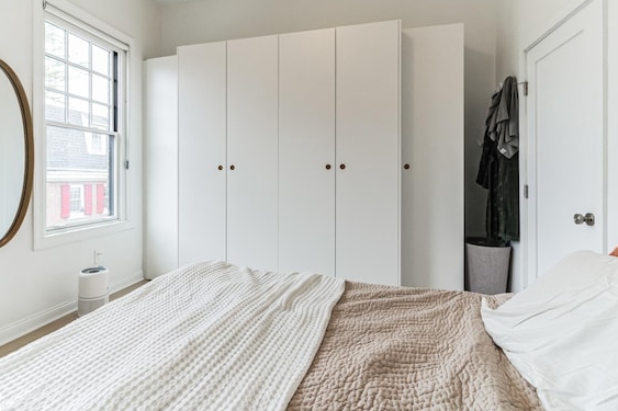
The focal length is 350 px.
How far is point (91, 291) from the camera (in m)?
2.598
